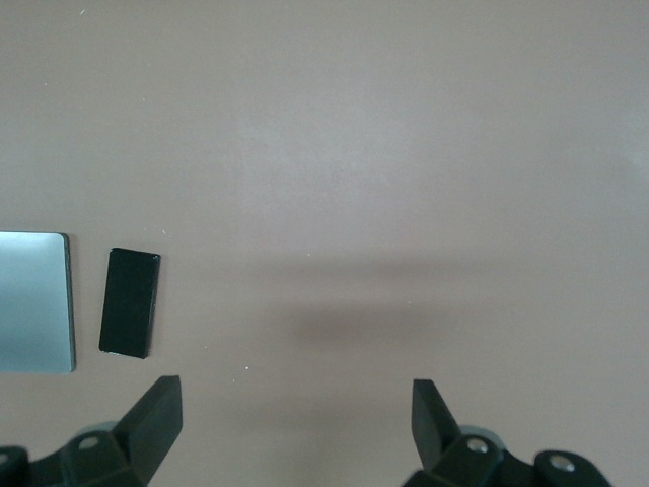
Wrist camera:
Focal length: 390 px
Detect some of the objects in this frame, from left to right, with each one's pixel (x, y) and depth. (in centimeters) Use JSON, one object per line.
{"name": "silver laptop", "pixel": [37, 335], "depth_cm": 58.1}
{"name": "black rectangular block", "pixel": [132, 279], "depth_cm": 56.4}

